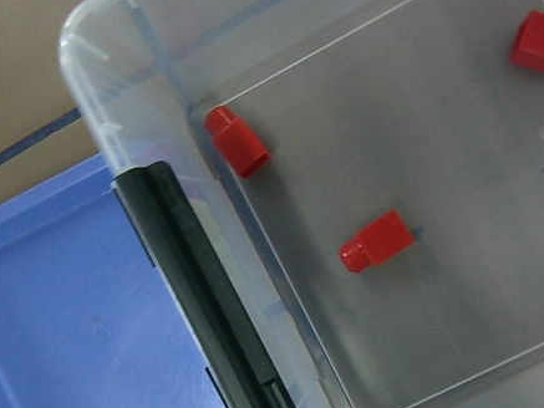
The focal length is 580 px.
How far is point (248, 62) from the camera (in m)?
0.50
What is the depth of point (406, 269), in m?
0.49
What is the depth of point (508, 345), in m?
0.49
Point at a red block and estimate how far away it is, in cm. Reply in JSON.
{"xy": [385, 236], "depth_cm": 45.8}
